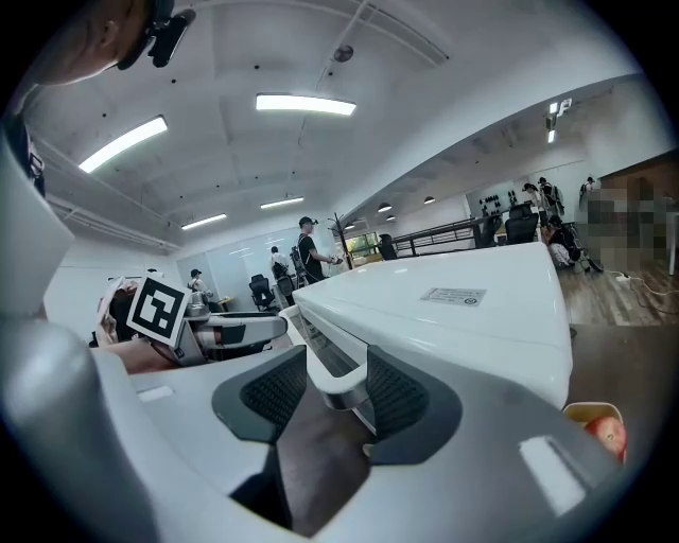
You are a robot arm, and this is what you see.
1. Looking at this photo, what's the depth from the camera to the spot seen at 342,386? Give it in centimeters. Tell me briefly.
I'd estimate 9 cm.
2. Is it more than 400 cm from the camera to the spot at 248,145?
nope
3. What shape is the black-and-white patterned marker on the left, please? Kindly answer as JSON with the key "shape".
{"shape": "square"}
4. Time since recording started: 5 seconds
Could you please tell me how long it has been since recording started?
5 seconds
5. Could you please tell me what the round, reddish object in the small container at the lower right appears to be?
A piece of fruit
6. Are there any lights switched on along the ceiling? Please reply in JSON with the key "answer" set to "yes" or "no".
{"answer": "yes"}
